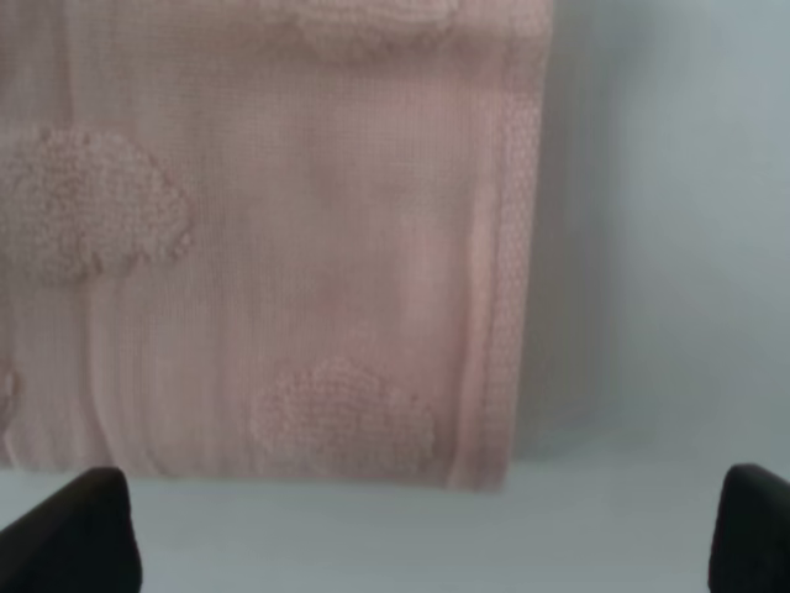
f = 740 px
How close are the fingertips to the pink towel near (267, 198), distance-wise?
[1] 9.0cm
[2] 6.3cm
2

